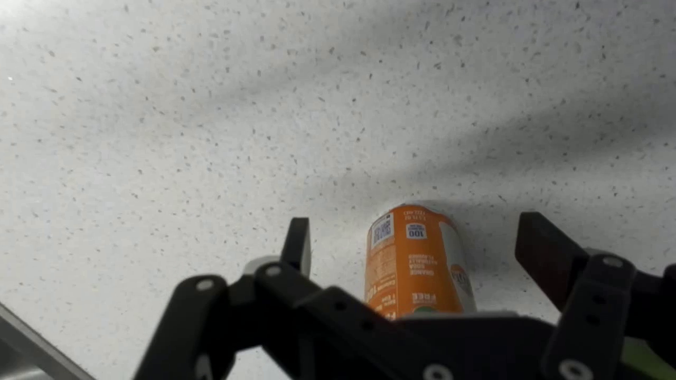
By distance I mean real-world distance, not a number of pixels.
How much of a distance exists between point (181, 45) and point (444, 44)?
0.434 ft

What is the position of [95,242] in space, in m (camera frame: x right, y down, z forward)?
(-0.176, 0.041, 0.276)

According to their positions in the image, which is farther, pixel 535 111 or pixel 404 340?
pixel 535 111

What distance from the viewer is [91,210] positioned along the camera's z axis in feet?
0.855

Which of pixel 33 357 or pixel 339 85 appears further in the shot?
pixel 33 357

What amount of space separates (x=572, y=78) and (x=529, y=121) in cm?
2.7

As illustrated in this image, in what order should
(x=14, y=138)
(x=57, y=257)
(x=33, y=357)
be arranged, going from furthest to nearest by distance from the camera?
(x=33, y=357), (x=57, y=257), (x=14, y=138)

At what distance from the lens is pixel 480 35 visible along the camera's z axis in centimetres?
18.3

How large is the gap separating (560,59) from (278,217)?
18.0cm

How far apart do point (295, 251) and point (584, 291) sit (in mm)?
84

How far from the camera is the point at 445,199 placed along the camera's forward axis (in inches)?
9.19

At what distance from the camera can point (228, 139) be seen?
223 millimetres

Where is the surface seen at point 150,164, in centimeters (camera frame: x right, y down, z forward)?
(-11.7, -1.3, 23.7)

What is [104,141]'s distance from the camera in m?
0.231

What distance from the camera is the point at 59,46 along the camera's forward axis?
0.665ft

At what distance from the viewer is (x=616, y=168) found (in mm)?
214

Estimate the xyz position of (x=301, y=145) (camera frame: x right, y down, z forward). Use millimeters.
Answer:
(-23, -23, 222)

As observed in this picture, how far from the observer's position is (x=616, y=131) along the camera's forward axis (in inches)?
7.98

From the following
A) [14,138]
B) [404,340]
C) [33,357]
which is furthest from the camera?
[33,357]

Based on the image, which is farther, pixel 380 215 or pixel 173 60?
pixel 380 215

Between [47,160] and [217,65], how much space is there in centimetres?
13.5

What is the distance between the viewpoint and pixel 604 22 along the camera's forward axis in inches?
6.94

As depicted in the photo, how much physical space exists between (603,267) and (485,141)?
0.113 metres
